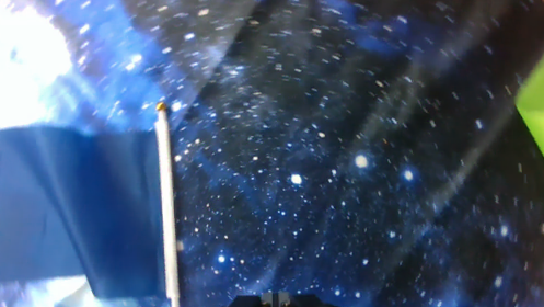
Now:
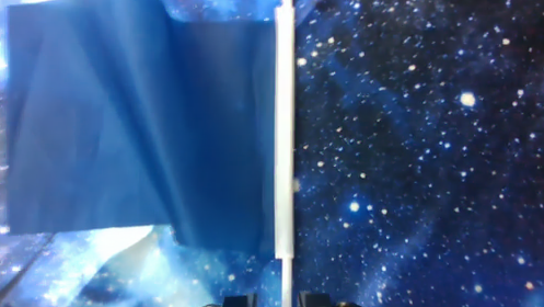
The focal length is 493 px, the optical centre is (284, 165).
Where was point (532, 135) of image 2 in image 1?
[343, 203]
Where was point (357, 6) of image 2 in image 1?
[213, 115]
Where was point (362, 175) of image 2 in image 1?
[226, 237]
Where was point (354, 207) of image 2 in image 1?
[221, 259]
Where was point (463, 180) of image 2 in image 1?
[295, 237]
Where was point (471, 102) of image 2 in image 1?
[298, 181]
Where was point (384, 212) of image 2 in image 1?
[242, 261]
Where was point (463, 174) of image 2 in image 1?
[295, 233]
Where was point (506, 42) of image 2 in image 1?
[322, 135]
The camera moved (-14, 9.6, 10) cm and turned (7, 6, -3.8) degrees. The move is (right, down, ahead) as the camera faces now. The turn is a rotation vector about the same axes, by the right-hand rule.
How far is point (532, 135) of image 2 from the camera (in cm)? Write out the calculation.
In image 1: (343, 203)
Lens distortion: small
Corrected for the turn = (343, 203) rotated by (-7, -6, 3.8) degrees = (287, 266)
Disparity in x = 287 − 532 = -245 px
Pixels from centre = 287 − 284 = 3 px
Depth = (focal length × move right − pixels from centre × move ahead) / disparity = (493 × (-14) − 3 × 10) / (-245) = (-6902 − 30) / (-245) = -6932 / (-245) = 28.3 cm
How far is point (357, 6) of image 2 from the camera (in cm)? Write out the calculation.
In image 1: (213, 115)
Lens distortion: small
Corrected for the turn = (213, 115) rotated by (-7, -6, 3.8) degrees = (161, 169)
Disparity in x = 161 − 357 = -196 px
Pixels from centre = 161 − 284 = -123 px
Depth = (focal length × move right − pixels from centre × move ahead) / disparity = (493 × (-14) − (-123) × 10) / (-196) = (-6902 − (-1230)) / (-196) = -5672 / (-196) = 28.9 cm
